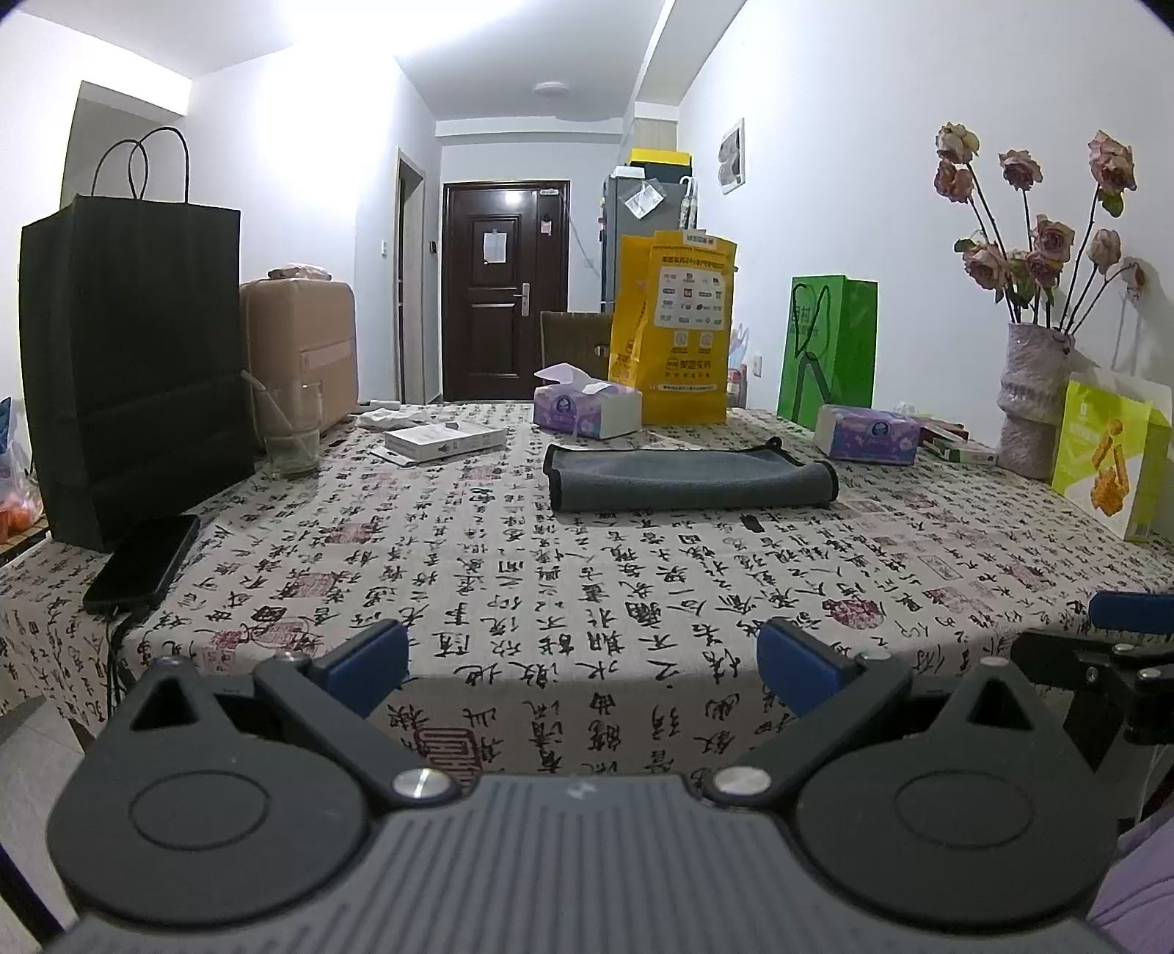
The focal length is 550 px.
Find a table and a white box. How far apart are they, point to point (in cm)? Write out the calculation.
Table: pixel (587, 580), depth ~ 38.1 cm
White box: pixel (443, 440), depth ~ 65.5 cm
Difference in the image plane ~ 21.4 cm
Depth difference = 65.5 - 38.1 = 27.4 cm
Total distance = sqrt(difference in the image plane**2 + depth difference**2) = sqrt(21.4**2 + 27.4**2) = 34.8 cm
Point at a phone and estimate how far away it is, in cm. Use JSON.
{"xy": [142, 562], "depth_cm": 33.4}
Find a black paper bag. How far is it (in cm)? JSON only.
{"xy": [132, 381], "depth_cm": 36.9}
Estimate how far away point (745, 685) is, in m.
0.281
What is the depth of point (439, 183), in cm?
448.2
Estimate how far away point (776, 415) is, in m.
0.996
